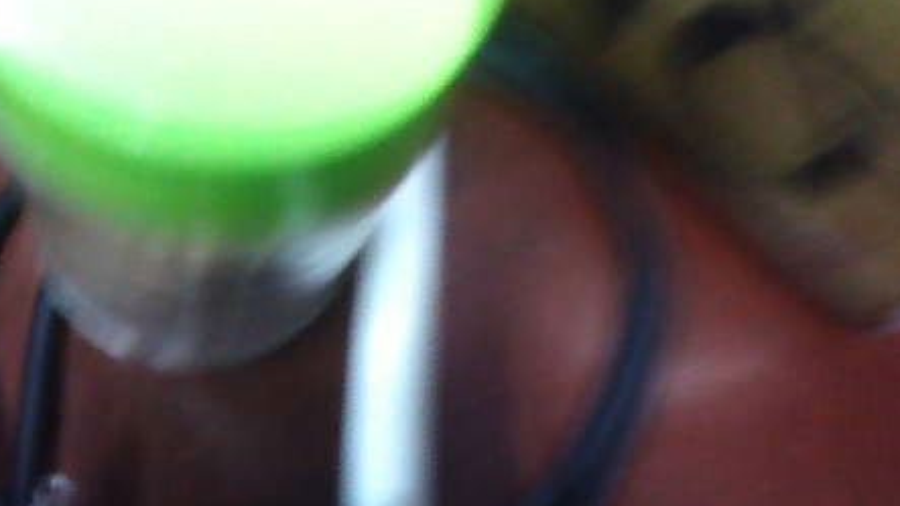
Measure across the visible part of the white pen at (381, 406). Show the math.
Actual size ~ 1.4 cm
Endpoints: (345, 405), (436, 409)
Size in pixels = sqrt((436 - 345)**2 + (409 - 405)**2) = 91 px
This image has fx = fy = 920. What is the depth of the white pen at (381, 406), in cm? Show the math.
Distance = focal length * actual size / size in pixels = 920 * 1.4 / 91 = 14.2 cm
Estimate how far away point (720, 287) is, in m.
0.157
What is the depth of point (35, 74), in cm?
7.1
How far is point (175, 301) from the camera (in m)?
0.110
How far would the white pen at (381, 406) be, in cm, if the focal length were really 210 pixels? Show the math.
Distance = focal length * actual size / size in pixels = 210 * 1.4 / 91 = 3.2 cm
